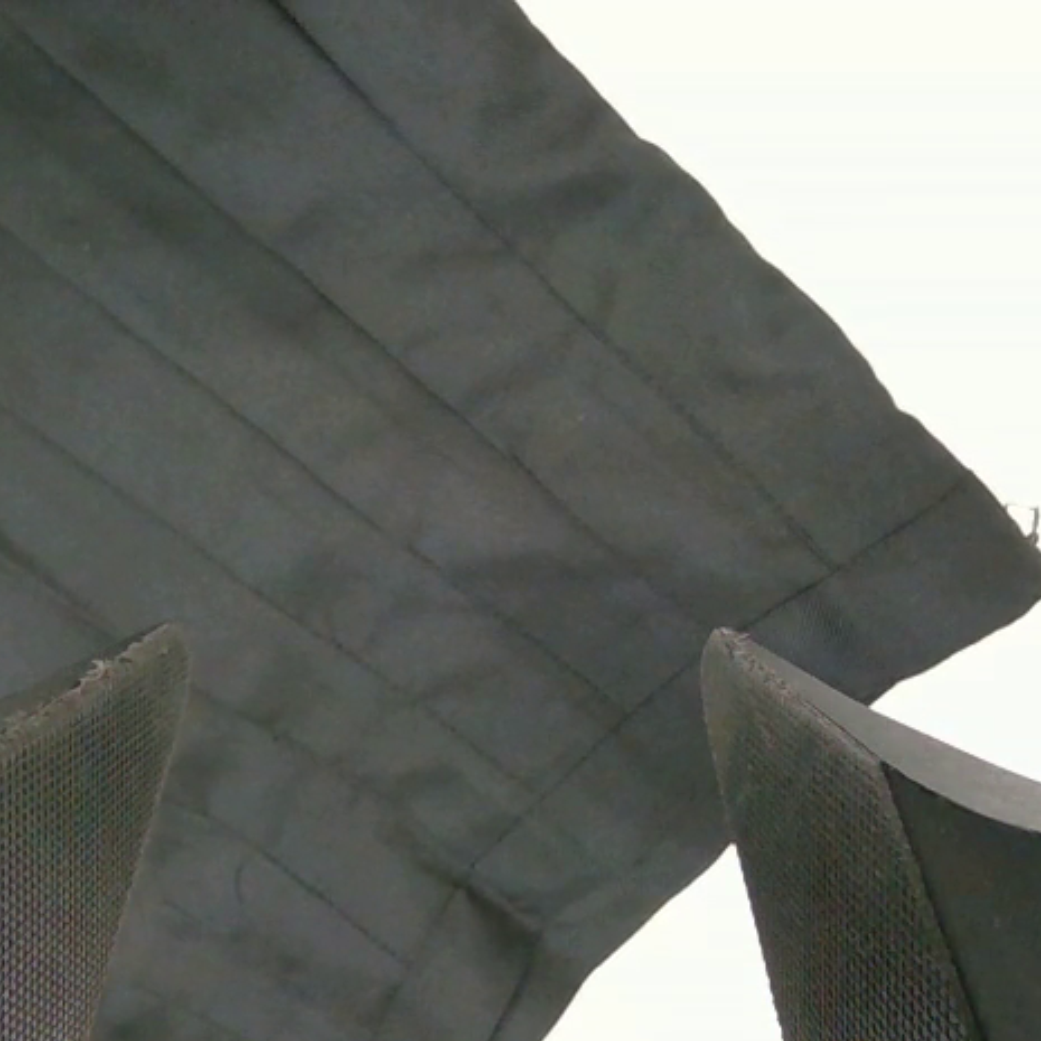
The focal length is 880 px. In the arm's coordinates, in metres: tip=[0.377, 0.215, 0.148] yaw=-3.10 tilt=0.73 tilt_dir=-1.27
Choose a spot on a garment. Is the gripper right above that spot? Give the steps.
Garment: at (294, 330)
Going straight down, the gripper lands at: (552, 526)
Error right in the picture: about -0.082 m
Error up in the picture: about 0.059 m
Picture right, in the arm's axes = (cos(yaw), sin(yaw)) = (cos(-3.10), sin(-3.10)) = (-0.999, -0.042)
Picture up, in the arm's axes = (-sin(yaw), cos(yaw)) = (0.042, -0.999)
Move = error right * picture right + error up * picture up = -0.082 * (-0.999, -0.042) + 0.059 * (0.042, -0.999) = (0.084, -0.055) m
Goal = tip + move = (0.377, 0.215) + (0.084, -0.055) = (0.461, 0.160) m
Distance to move = sqrt(0.084^2 + (-0.055)^2) = 0.100 m
Lined up (within 0.02 m)? 0.100 >= 0.02, so no
